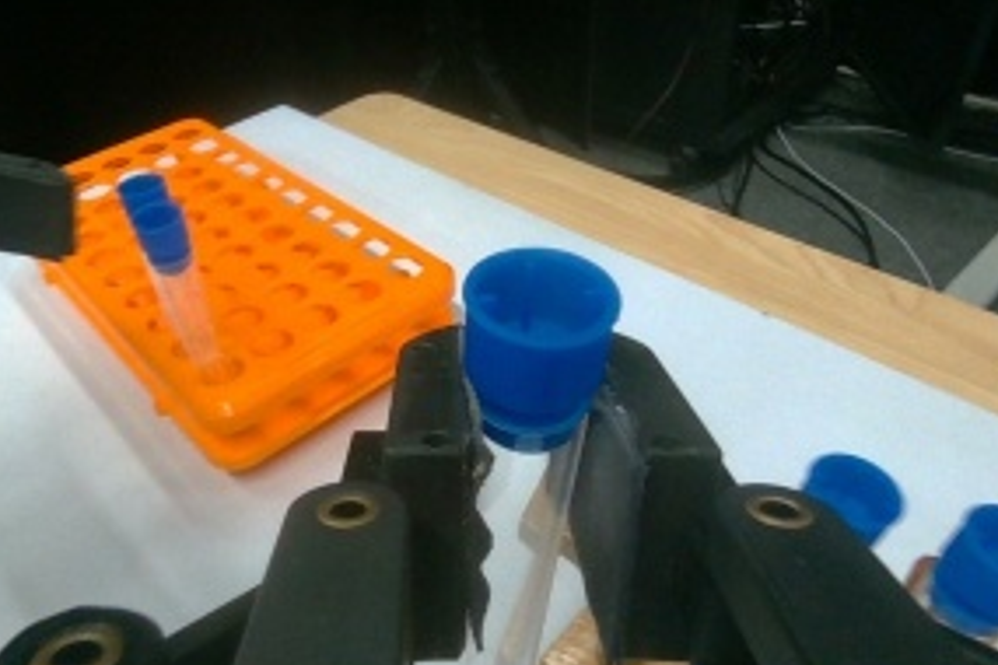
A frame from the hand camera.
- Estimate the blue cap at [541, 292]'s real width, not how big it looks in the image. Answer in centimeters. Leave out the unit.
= 1.3
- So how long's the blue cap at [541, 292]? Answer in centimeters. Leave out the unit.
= 2.0
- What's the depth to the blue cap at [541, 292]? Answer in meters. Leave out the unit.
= 0.075
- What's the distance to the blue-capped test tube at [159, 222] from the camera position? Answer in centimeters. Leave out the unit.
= 23.6
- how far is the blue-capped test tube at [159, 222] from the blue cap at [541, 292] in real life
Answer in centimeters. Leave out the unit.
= 19.1
